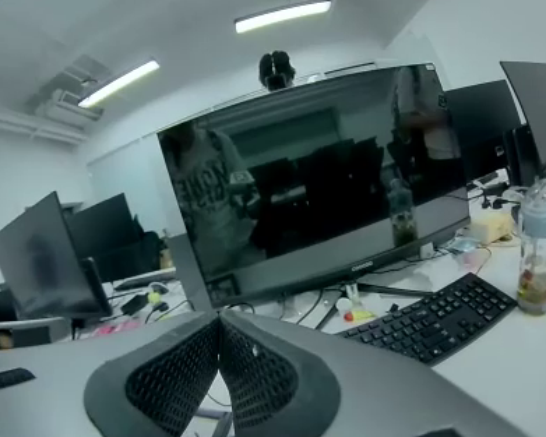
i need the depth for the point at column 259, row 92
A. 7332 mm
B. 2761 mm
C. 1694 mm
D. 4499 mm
B
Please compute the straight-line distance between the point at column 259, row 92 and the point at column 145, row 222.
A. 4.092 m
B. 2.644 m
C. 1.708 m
B
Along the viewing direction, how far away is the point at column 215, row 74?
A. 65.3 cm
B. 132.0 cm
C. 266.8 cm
C
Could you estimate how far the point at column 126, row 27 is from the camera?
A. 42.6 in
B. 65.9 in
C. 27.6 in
B
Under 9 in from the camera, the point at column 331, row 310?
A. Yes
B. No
B
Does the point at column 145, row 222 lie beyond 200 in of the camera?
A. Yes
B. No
B
